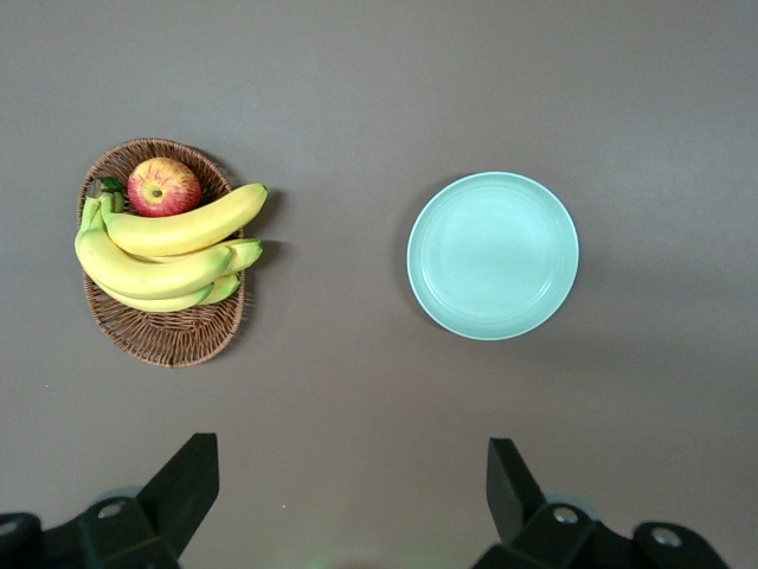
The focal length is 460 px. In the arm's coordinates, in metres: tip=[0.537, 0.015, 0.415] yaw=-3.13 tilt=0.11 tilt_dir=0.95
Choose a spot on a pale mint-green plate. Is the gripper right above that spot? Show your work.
Pale mint-green plate: pixel (492, 255)
Where the gripper would land: (395, 281)
Error right in the image ≈ 0.118 m
Error up in the image ≈ 0.031 m
Image right, in the arm's axes = (cos(yaw), sin(yaw)) = (cos(-3.13), sin(-3.13)) = (-1.000, -0.012)
Image up, in the arm's axes = (-sin(yaw), cos(yaw)) = (0.012, -1.000)
Move = error right × image right + error up × image up = 0.118 × (-1.000, -0.012) + 0.031 × (0.012, -1.000) = (-0.118, -0.032) m
Goal = tip + move = (0.537, 0.015) + (-0.118, -0.032) = (0.419, -0.017) m
Distance to move = √((-0.118)² + (-0.032)²) = 0.122 m
Lined up (within 0.02 m)? 0.122 ≥ 0.02, so no
